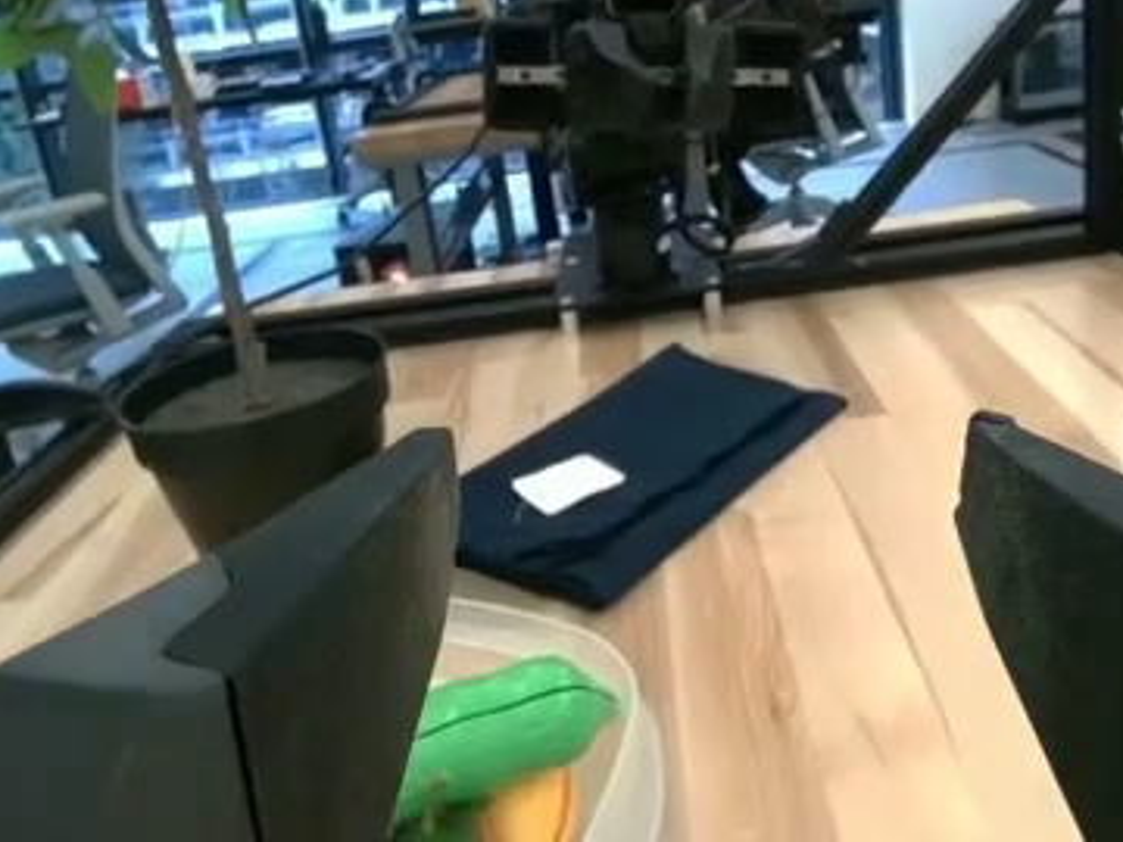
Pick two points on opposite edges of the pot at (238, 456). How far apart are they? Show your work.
Real size ≈ 11.9 cm
Edges: (157, 476), (377, 340)
Size in the image = √((377 - 157)² + (476 - 340)²) = 259 px
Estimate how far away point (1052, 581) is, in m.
0.086
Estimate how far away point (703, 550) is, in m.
0.456
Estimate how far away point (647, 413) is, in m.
0.579
